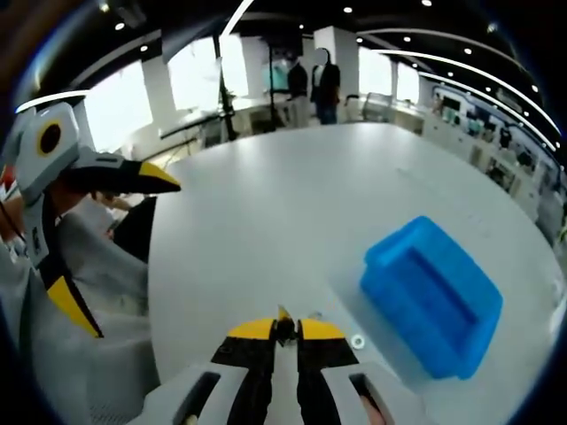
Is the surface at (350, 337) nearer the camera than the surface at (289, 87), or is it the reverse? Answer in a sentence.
Looking at the surface at (350, 337) and the surface at (289, 87), the camera sits closer to the surface at (350, 337).
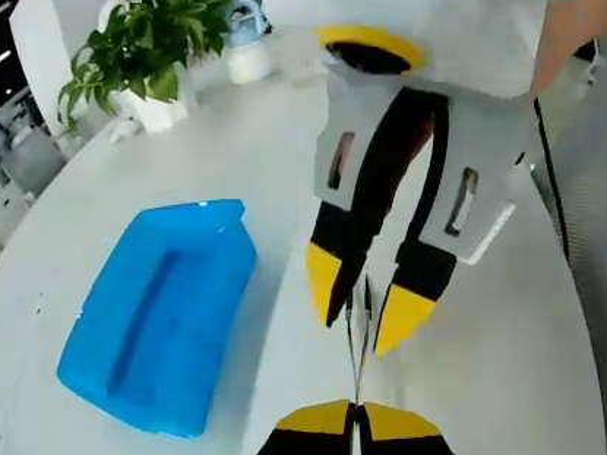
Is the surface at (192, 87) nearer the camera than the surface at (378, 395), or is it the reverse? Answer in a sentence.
Looking at the surface at (192, 87) and the surface at (378, 395), the camera sits closer to the surface at (378, 395).
